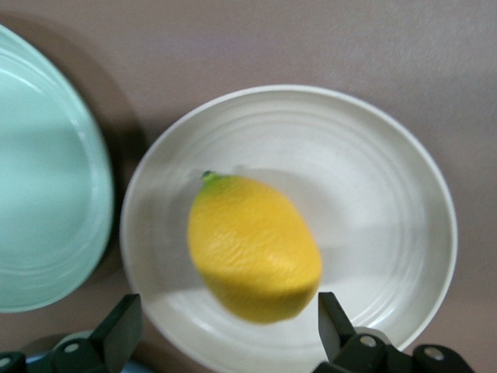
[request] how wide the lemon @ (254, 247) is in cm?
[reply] 6.4 centimeters
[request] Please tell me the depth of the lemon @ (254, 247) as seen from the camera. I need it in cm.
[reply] 14.9 centimeters
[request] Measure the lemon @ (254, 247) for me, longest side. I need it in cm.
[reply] 9.6 centimeters
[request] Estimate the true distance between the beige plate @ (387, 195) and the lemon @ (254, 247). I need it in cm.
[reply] 9.0 centimeters
